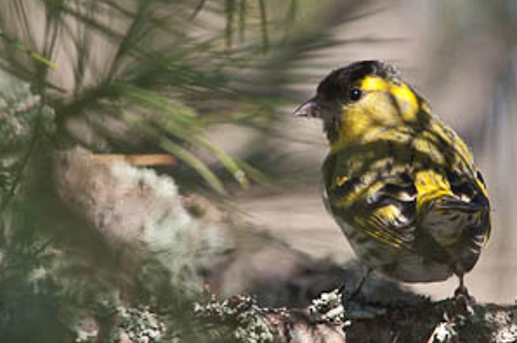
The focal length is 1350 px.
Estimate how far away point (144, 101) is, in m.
0.30
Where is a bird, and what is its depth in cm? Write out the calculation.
Position in the image: (399, 179)
Edge pixels: (339, 68), (469, 309)
Size in the image = √((469 - 339)² + (309 - 68)²) = 274 px
Real size ≈ 7.8 cm
Distance = focal length × real size / size in the image = 1350 × 7.8 / 274 = 38.4 cm
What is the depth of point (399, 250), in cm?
37.1
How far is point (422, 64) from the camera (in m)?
0.51
